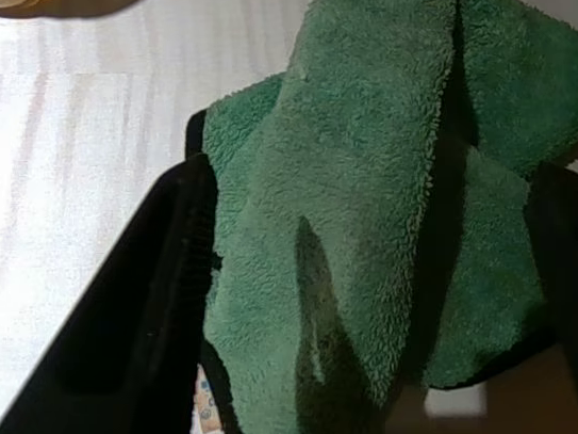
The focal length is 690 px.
**Question:** Locate the cloth with one point.
**Answer:** (x=361, y=219)

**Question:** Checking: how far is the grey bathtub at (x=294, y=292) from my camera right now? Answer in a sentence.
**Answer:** I can't spot any grey bathtub.

**Question:** From the camera, how far is pixel (x=315, y=306)? Answer in a sentence.
**Answer:** Pixel (x=315, y=306) has a depth from the camera of 0.187 m.

